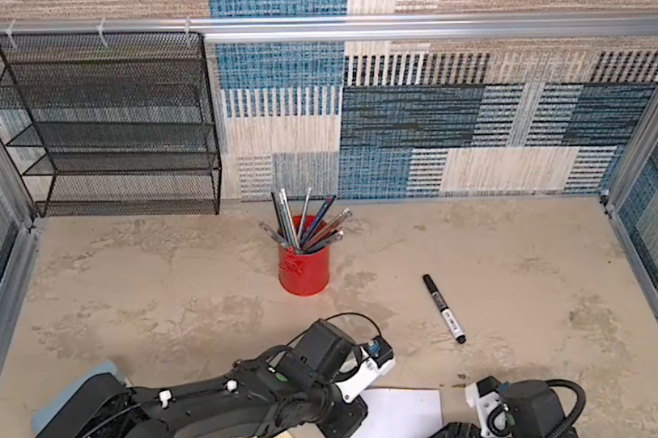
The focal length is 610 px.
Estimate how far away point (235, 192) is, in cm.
124.2
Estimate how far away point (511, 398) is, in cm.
71.9
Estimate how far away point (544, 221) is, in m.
1.202
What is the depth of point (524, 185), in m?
1.255
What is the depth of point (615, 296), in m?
1.095
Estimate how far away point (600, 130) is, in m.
1.152
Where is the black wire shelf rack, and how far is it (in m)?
(91, 123), 1.105 m
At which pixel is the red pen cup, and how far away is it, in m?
(303, 271), 1.036 m
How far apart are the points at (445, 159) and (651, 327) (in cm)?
47.0
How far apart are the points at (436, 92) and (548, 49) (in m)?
0.191
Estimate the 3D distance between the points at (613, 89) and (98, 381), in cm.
100.2
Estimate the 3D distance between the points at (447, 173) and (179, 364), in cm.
64.4
